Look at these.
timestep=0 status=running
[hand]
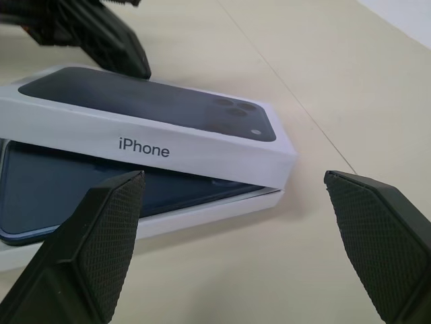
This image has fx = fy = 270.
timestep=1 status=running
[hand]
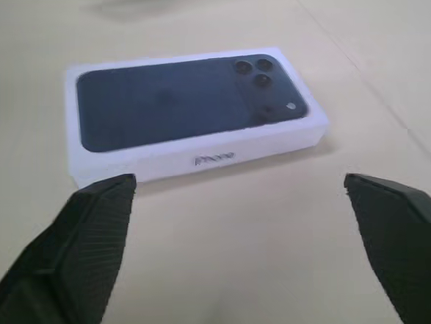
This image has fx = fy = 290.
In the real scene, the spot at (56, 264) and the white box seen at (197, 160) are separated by 141 millimeters, point to point.
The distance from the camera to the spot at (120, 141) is 174 millimeters.
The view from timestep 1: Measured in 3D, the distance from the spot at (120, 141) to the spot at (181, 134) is 37 millimeters.
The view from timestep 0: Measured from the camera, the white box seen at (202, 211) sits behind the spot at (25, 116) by 35 millimeters.
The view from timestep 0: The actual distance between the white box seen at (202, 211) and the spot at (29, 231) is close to 88 millimeters.
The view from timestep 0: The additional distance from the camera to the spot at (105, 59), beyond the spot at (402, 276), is 118 millimeters.
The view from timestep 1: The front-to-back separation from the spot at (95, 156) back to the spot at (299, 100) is 52 millimeters.
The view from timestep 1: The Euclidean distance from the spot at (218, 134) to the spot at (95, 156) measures 76 millimeters.
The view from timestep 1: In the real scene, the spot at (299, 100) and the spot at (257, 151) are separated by 52 millimeters, point to point.
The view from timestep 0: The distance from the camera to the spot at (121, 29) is 171 millimeters.
